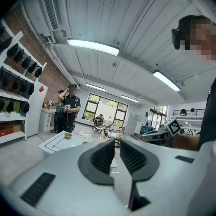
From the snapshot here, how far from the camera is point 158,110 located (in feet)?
13.203

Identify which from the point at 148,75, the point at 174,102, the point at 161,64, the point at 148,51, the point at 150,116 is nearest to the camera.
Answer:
the point at 148,51

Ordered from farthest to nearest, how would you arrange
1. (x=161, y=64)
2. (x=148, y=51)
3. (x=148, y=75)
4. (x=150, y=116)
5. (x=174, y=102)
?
(x=150, y=116), (x=174, y=102), (x=148, y=75), (x=161, y=64), (x=148, y=51)

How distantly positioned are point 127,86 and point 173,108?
5197 millimetres

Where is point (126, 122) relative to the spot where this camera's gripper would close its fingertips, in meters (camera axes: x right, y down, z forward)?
(1.349, 1.061, 4.494)

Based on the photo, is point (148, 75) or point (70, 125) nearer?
point (70, 125)

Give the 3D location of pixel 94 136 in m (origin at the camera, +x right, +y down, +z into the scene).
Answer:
(-0.710, 1.408, 3.067)

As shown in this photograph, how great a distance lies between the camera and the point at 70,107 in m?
1.361

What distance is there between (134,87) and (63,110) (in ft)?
9.872

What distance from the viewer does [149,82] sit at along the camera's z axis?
207.7cm

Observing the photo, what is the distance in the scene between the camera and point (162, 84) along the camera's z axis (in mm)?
1801

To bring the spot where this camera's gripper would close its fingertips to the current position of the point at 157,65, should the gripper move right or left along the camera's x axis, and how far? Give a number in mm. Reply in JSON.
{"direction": "right", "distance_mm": 1307}

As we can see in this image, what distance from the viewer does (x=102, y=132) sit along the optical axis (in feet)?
12.305

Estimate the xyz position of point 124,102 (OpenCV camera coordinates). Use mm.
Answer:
(1263, -405, 4706)

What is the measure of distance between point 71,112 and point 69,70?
2944mm

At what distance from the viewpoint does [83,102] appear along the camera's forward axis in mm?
4661

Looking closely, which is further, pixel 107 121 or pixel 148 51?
pixel 107 121

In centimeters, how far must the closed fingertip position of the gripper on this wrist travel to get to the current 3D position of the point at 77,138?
100.9

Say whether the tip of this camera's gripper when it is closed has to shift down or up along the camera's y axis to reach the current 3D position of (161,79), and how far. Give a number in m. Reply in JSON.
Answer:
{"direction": "up", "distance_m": 0.836}

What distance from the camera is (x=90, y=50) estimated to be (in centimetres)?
152.0

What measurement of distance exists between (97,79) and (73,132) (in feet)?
9.358

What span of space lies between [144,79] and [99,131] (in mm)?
3620

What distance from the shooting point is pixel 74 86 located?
1.348m

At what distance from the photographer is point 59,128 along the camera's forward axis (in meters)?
1.292

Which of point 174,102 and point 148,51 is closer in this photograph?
point 148,51

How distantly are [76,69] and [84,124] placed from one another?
362.8cm

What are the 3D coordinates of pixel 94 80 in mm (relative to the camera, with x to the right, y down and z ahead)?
(-732, -1426, 3150)
